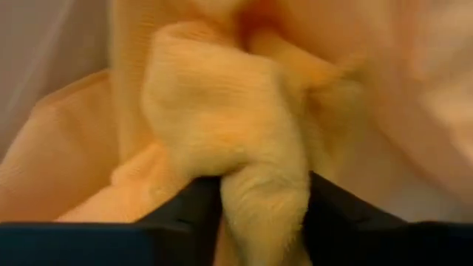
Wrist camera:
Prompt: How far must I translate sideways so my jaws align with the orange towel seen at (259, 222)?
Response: left 0.003 meters

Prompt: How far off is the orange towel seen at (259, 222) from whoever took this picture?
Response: 0.076 meters

